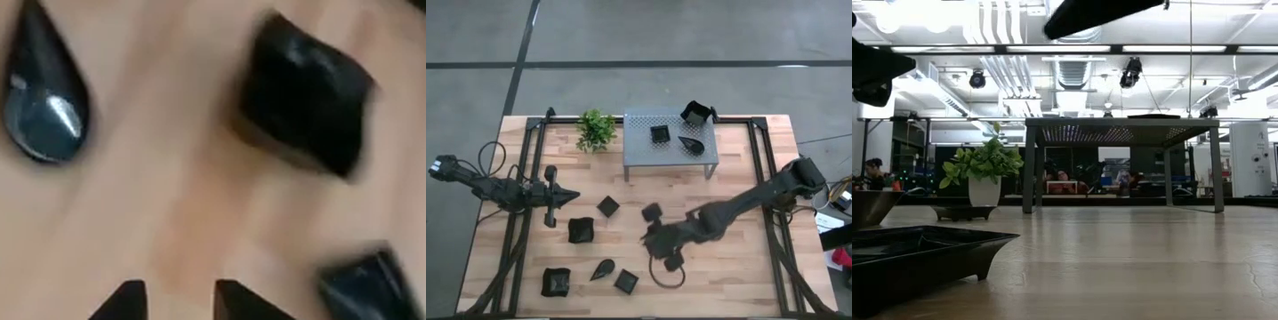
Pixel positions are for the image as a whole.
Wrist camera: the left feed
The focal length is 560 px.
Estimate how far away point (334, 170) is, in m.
0.306
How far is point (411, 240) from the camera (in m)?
0.356
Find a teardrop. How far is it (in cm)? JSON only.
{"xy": [43, 83], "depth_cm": 27.3}
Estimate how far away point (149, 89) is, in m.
0.317
